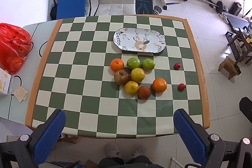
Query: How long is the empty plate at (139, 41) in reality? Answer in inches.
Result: Around 11.1 inches, longest side.
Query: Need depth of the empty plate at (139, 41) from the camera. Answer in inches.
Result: The camera is 26.6 inches from the empty plate at (139, 41).
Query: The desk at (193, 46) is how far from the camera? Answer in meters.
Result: 0.678 meters or so.
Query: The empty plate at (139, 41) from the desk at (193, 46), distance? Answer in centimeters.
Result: I get 32.9 centimeters.
